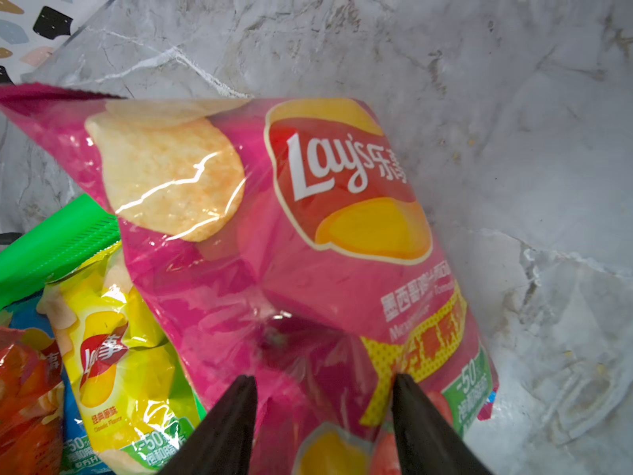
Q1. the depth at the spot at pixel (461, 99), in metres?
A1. 0.198 metres

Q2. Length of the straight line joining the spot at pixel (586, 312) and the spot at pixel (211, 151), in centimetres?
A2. 24.1 centimetres

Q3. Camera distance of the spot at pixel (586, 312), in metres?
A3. 0.171 metres

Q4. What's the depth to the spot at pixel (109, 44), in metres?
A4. 0.355 metres

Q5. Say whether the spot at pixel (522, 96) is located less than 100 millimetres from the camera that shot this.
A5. no

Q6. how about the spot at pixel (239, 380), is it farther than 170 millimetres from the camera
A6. no

